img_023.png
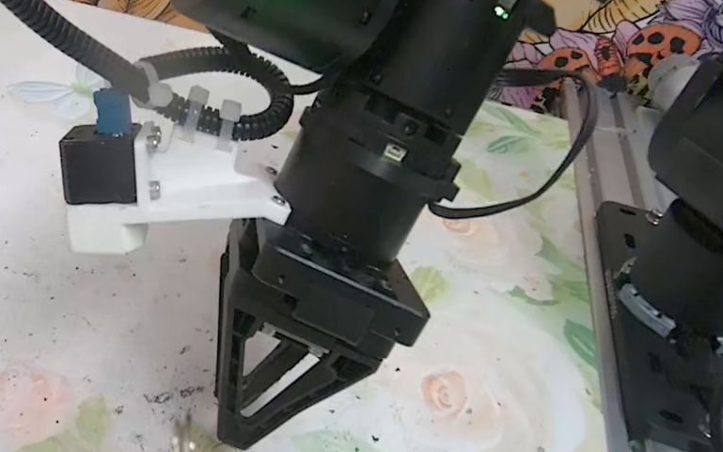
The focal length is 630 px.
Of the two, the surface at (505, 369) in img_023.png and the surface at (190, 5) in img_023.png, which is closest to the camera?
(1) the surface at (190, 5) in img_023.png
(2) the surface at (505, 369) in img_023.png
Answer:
1
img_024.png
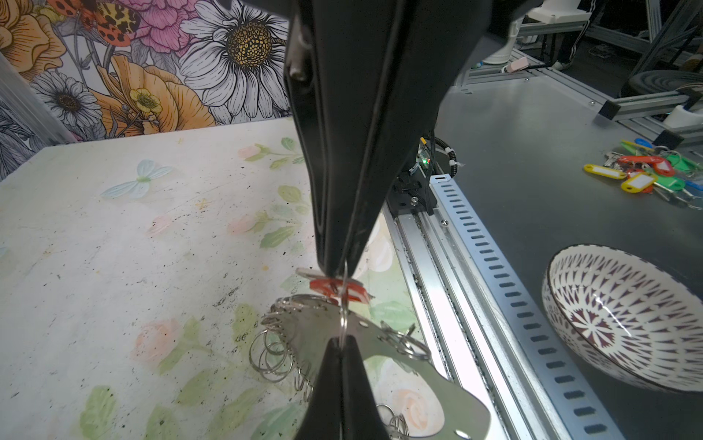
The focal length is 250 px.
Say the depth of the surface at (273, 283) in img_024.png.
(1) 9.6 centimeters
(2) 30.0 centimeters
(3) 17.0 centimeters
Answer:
2
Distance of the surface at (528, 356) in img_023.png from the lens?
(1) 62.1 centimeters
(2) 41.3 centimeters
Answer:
2
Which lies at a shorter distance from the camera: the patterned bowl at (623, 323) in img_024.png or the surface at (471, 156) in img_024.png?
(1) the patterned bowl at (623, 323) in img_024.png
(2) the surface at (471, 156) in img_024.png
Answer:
1
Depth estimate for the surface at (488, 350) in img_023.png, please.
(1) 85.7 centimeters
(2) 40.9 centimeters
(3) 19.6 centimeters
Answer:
2
